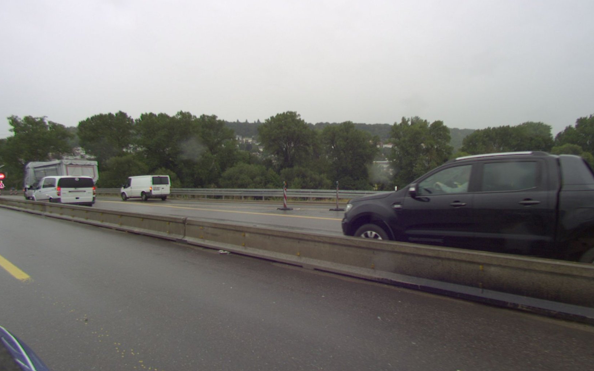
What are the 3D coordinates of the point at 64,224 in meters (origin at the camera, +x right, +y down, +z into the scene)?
(-8.69, 1.40, 13.94)

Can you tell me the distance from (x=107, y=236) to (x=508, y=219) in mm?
10050

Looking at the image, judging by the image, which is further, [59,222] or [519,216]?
[59,222]

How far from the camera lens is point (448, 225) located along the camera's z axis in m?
5.29

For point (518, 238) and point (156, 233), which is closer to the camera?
point (518, 238)

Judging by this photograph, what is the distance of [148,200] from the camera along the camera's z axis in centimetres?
2929

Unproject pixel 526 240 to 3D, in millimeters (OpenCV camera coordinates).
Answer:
(2922, 682, 4522)

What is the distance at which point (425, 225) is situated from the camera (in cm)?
539

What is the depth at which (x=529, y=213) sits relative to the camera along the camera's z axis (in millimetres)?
4504

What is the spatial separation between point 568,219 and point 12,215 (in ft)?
76.2

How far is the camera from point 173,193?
30.0 meters

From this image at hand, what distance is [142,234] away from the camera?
10.1m

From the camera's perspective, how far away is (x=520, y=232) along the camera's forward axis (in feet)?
14.8

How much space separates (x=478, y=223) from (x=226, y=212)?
15283 millimetres

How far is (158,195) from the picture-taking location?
2891cm

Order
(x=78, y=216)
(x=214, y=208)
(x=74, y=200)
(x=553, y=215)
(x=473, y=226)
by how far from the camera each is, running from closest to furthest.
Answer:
(x=553, y=215), (x=473, y=226), (x=78, y=216), (x=74, y=200), (x=214, y=208)

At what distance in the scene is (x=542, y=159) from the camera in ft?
15.0

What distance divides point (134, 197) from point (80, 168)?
14.7ft

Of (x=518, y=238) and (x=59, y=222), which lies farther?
(x=59, y=222)

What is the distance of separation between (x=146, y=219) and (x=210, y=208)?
41.3 ft

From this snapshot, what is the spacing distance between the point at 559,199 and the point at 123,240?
35.8ft

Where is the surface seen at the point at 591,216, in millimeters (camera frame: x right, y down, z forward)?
(3423, 355, 4078)

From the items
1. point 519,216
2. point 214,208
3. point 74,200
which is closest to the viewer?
point 519,216
